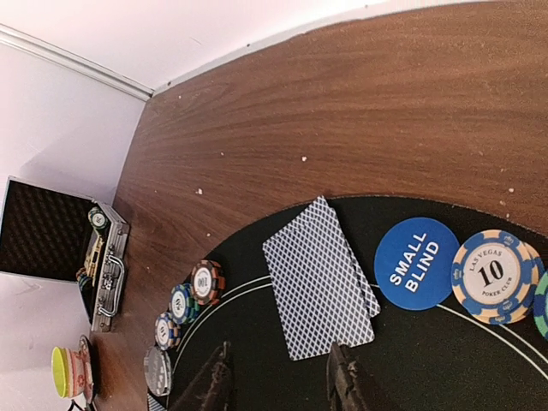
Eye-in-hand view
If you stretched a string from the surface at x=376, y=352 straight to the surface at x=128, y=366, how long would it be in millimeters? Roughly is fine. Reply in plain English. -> The real-world distance between the surface at x=376, y=352 and the surface at x=128, y=366 is approximately 379 millimeters.
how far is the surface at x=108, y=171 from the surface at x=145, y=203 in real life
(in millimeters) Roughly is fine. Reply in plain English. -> The estimated distance from the surface at x=108, y=171 to the surface at x=145, y=203 is 276 millimeters.
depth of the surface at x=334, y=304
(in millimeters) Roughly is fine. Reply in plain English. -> Seen from the camera, the surface at x=334, y=304 lies at a depth of 165 millimeters.
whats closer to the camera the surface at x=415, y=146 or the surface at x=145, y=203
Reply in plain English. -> Measured from the camera, the closer of the surface at x=415, y=146 and the surface at x=145, y=203 is the surface at x=415, y=146.
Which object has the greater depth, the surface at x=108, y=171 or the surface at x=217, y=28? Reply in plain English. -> Comparing the surface at x=108, y=171 with the surface at x=217, y=28, the object at greater depth is the surface at x=108, y=171.
